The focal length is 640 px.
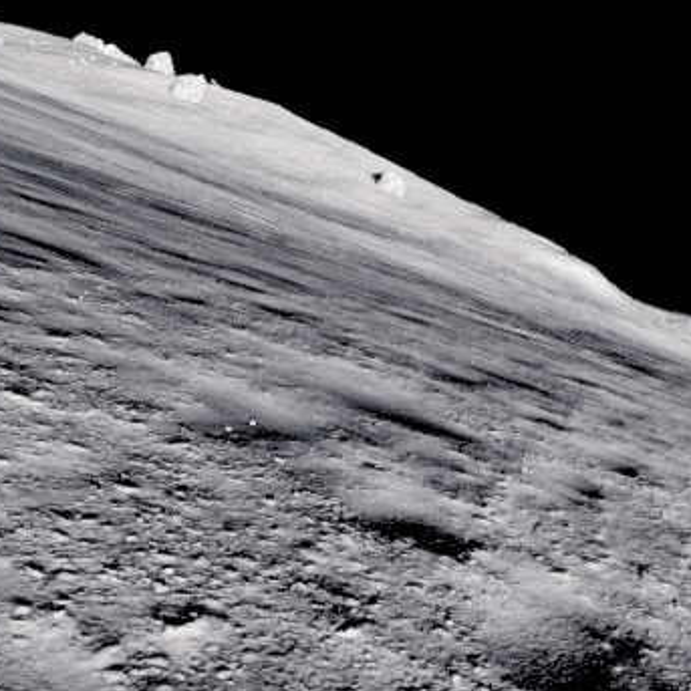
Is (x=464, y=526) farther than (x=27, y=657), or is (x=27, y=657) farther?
(x=464, y=526)

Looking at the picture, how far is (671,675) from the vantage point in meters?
2.55

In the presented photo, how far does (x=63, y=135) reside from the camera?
2661cm

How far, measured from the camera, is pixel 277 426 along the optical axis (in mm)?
3913

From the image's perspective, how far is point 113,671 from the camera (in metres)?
1.68

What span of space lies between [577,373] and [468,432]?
26.0 feet

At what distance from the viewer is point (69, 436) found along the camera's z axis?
115 inches

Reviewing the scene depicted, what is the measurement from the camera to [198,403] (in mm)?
3783

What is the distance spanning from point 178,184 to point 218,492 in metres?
23.3

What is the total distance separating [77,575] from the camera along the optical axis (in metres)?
2.02

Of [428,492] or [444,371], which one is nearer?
[428,492]

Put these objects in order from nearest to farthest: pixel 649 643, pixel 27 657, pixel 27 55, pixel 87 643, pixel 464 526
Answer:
pixel 27 657, pixel 87 643, pixel 649 643, pixel 464 526, pixel 27 55

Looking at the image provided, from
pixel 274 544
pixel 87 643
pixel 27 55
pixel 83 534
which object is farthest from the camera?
pixel 27 55

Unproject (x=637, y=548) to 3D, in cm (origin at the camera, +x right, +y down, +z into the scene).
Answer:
(189, 132, 393)

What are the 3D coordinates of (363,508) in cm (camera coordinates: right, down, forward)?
(10, 83, 318)

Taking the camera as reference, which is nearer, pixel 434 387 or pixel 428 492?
pixel 428 492

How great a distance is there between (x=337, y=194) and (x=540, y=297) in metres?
24.8

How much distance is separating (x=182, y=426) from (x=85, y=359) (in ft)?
2.92

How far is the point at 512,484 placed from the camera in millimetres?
4349

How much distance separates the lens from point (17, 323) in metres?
4.14

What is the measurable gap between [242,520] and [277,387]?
6.70 feet

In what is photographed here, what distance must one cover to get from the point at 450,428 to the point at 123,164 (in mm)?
22158

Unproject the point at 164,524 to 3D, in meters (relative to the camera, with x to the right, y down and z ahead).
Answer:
(-0.69, 0.69, 2.46)
